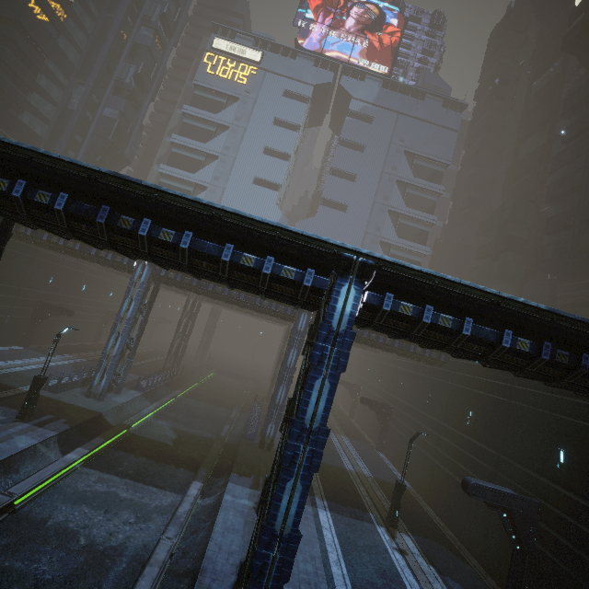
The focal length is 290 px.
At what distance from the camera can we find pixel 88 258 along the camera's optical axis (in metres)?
24.3

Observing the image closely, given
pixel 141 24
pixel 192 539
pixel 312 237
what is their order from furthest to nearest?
pixel 141 24, pixel 192 539, pixel 312 237

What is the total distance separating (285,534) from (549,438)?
14568 mm

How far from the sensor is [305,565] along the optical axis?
1242 centimetres

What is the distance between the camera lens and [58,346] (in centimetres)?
3444

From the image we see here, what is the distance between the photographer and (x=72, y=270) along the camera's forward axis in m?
34.1

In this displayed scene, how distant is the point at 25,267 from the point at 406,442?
39779mm

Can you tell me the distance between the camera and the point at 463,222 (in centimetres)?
5262

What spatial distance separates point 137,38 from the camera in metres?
48.5

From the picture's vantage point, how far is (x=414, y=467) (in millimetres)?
25219

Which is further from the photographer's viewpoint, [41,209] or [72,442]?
[72,442]

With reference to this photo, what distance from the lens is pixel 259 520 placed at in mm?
10539

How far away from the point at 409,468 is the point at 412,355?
10.2 meters

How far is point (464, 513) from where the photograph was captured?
18594mm

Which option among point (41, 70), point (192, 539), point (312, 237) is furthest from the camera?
point (41, 70)

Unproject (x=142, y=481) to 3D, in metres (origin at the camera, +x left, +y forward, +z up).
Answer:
(8.49, 16.42, -10.44)

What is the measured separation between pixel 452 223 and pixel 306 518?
56.2m

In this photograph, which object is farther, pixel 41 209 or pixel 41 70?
pixel 41 70

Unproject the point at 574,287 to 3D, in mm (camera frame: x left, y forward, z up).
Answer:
(-30004, 31531, 739)

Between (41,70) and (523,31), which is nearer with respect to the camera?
(41,70)

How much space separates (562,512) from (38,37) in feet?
217

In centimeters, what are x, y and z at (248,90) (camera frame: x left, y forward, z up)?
(851, 5394, 3733)

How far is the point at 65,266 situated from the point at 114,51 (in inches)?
1467
